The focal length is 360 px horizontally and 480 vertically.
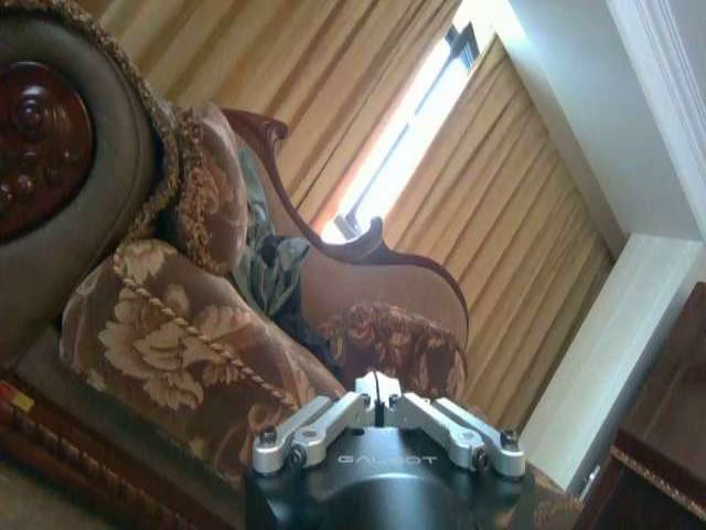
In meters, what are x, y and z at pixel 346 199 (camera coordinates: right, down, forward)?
(-0.076, -0.343, 2.388)

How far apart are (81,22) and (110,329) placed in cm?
38.7

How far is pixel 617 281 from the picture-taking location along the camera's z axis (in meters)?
2.835

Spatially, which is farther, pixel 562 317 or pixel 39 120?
pixel 562 317

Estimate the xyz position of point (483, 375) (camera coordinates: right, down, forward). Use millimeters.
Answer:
(1026, 662, 2937)

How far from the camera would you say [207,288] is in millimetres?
722

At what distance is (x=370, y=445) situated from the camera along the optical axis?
0.142 metres

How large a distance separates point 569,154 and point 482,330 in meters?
1.251

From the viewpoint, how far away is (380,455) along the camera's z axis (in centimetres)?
13.6

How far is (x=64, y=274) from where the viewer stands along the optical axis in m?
0.631

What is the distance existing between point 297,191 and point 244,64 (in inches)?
23.52

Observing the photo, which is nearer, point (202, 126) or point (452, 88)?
point (202, 126)

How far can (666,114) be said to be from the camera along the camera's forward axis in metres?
2.198

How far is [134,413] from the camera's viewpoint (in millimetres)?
634

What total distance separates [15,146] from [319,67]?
1.762 m

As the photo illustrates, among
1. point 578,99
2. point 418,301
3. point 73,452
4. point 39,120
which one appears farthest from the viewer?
point 578,99

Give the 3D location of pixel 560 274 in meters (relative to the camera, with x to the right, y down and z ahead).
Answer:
(1.719, 0.040, 3.037)

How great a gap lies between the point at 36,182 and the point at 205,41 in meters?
1.579

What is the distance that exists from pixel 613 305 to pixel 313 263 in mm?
2443

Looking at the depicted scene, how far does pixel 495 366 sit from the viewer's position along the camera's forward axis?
296.5 centimetres

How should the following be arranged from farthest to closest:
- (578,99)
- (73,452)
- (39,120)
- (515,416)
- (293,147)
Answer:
(515,416)
(578,99)
(293,147)
(73,452)
(39,120)

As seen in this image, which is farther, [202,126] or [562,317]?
[562,317]

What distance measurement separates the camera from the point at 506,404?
10.015 feet
